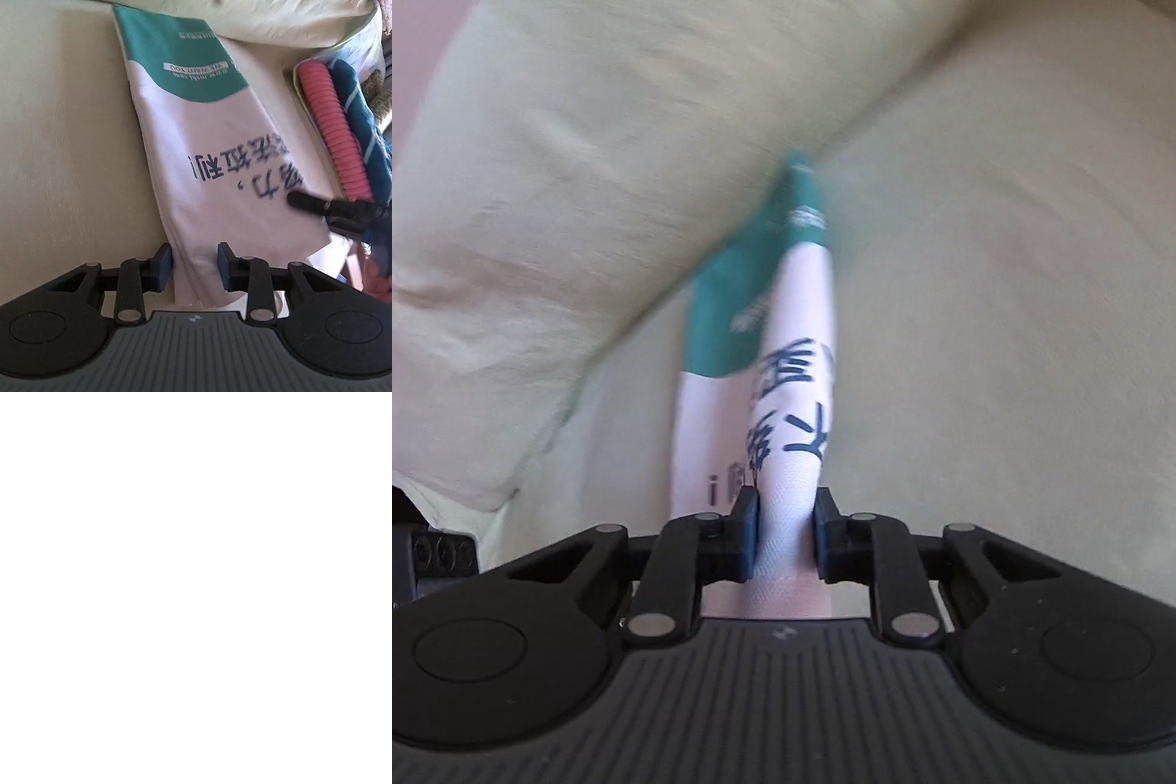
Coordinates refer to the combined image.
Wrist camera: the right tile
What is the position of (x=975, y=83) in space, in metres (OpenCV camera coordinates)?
(0.149, -0.246, 0.270)

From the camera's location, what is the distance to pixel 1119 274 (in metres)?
0.154

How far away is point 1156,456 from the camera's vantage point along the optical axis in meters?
0.122

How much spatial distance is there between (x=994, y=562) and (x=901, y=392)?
0.494 feet

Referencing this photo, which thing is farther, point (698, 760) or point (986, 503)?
point (986, 503)

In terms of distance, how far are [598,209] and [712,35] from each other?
0.232 meters

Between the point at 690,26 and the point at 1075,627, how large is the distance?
464 millimetres

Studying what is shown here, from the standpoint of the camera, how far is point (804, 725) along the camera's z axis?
4.1cm

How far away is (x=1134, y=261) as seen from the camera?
150mm

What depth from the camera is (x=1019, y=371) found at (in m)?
0.179

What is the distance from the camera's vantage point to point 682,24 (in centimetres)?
30.0

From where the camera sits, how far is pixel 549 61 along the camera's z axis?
0.995 feet

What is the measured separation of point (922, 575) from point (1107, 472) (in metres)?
0.116

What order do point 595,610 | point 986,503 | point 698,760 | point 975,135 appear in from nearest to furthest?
point 698,760, point 595,610, point 986,503, point 975,135

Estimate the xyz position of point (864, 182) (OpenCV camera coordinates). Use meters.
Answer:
(0.063, -0.166, 0.325)

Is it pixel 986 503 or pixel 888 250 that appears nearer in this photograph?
pixel 986 503

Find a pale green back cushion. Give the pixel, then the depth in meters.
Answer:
(613,181), 0.424 meters

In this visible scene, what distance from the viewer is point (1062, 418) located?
15.7 centimetres
